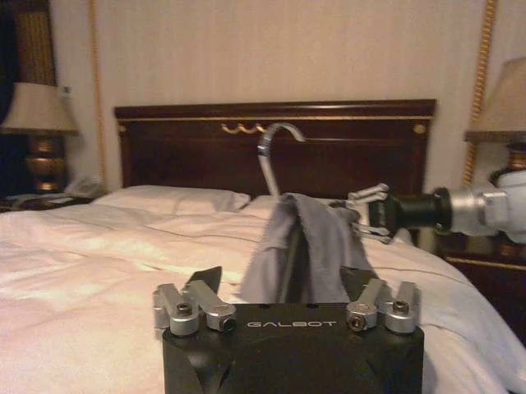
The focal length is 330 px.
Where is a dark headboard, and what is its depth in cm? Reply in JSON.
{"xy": [362, 144], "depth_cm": 172.0}
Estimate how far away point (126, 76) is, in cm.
219.4
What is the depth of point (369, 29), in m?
1.666
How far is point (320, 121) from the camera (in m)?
1.771
